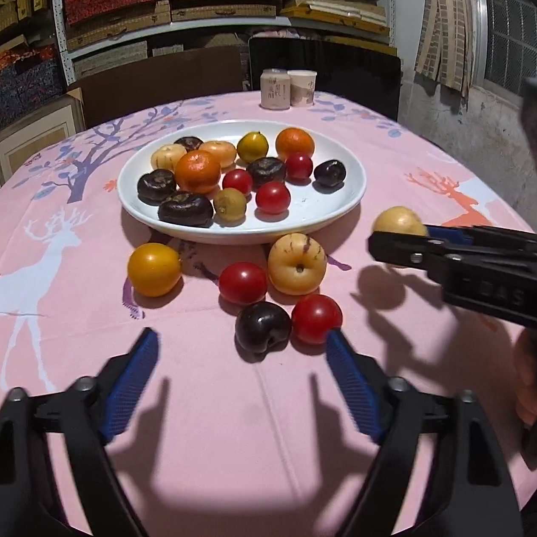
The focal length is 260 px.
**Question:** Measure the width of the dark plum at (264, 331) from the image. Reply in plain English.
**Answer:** The dark plum at (264, 331) is approximately 3.3 cm in width.

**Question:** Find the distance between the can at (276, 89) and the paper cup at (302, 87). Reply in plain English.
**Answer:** The Euclidean distance from the can at (276, 89) to the paper cup at (302, 87) measures 6.8 cm.

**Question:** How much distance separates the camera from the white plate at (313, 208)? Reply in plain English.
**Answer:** In camera coordinates, the white plate at (313, 208) has a depth of 23.0 cm.

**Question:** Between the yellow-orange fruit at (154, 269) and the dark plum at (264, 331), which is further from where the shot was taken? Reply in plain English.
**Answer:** Between the yellow-orange fruit at (154, 269) and the dark plum at (264, 331), the one that lies farther from the camera is the yellow-orange fruit.

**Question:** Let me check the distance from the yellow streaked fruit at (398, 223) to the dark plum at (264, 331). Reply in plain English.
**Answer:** The vector from the yellow streaked fruit at (398, 223) to the dark plum at (264, 331) has a length of 10.4 cm.

